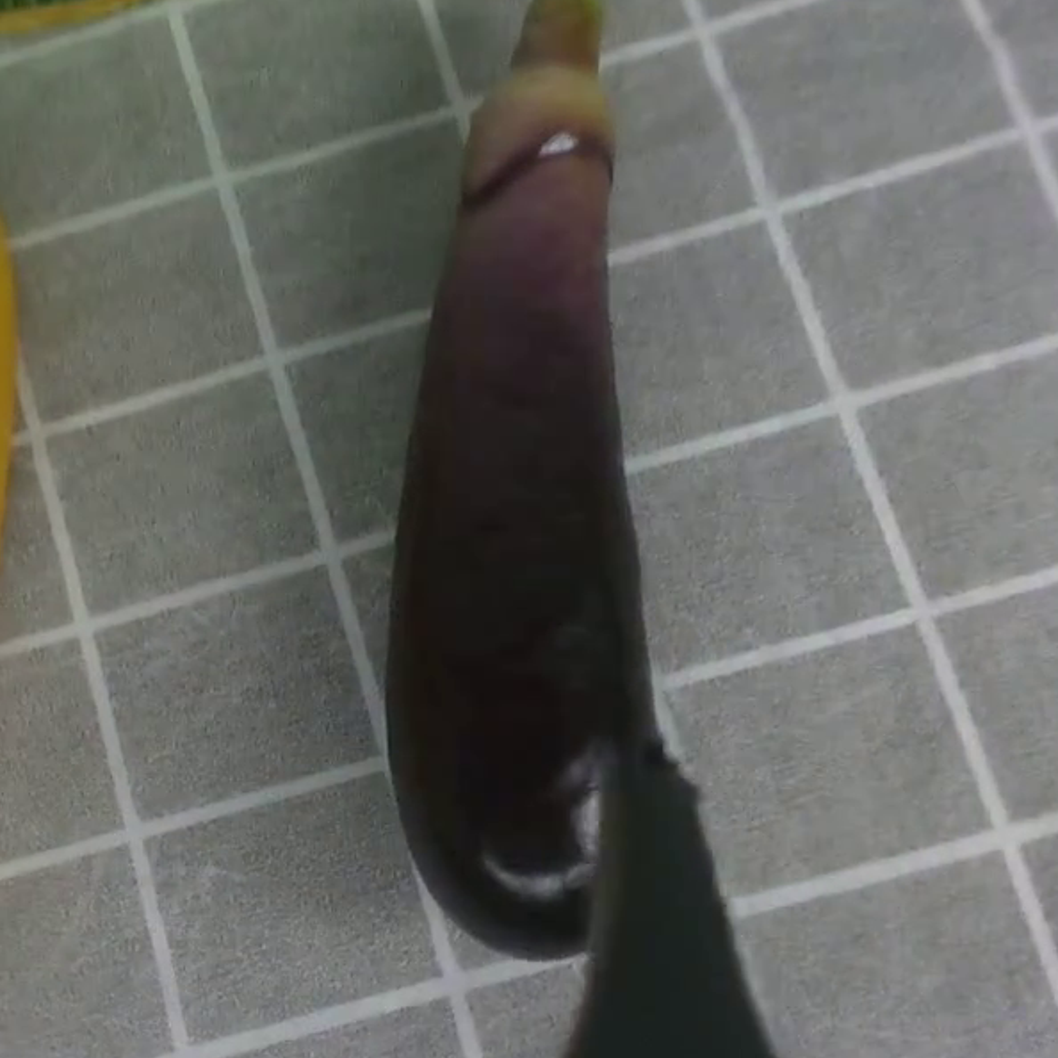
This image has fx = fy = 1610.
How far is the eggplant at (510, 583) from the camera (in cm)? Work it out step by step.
Actual size ≈ 14.1 cm
Opposite edges: (474, 118), (540, 956)
Size in the image = √((540 − 474)² + (956 − 118)²) = 841 px
Distance = focal length × actual size / size in the image = 1610 × 14.1 / 841 = 27.0 cm
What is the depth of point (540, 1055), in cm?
27.4
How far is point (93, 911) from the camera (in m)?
0.289
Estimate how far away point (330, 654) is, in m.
0.292
